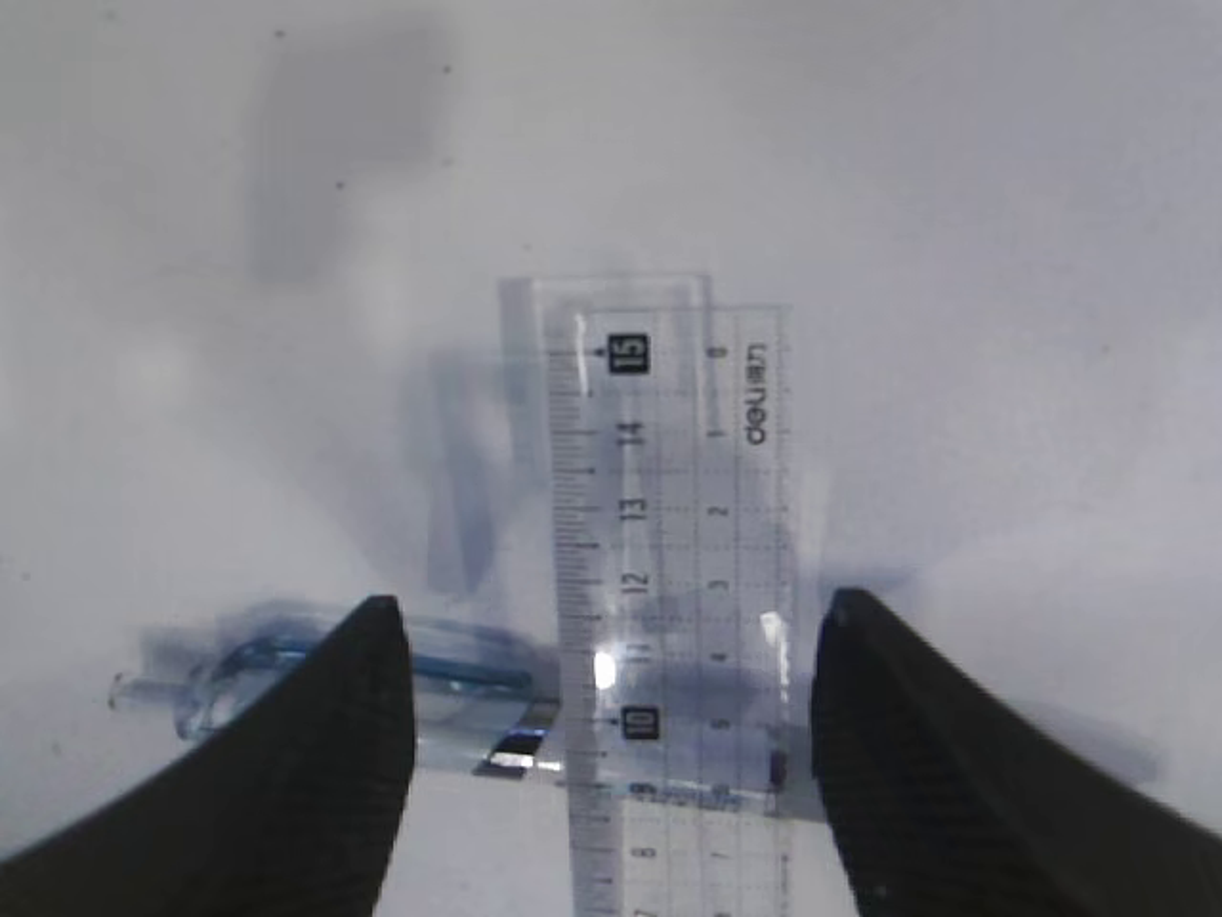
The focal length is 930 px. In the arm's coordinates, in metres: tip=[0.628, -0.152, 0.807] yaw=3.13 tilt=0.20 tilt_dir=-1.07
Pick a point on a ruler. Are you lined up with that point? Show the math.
Ruler: pixel (669, 400)
Spot straight below the gripper: (608, 605)
Gap right in the picture ~ 0.008 m
Gap up in the picture ~ 0.029 m
Picture right, in the arm's axes = (cos(yaw), sin(yaw)) = (cos(3.13), sin(3.13)) = (-1.000, 0.012)
Picture up, in the arm's axes = (-sin(yaw), cos(yaw)) = (-0.012, -1.000)
Move = gap right * picture right + gap up * picture up = 0.008 * (-1.000, 0.012) + 0.029 * (-0.012, -1.000) = (-0.008, -0.029) m
Target = tip + move = (0.628, -0.152) + (-0.008, -0.029) = (0.620, -0.181) m
Length of the move = sqrt((-0.008)**2 + (-0.029)**2) = 0.030 m
Lined up (within 0.02 m)? 0.030 >= 0.02, so no
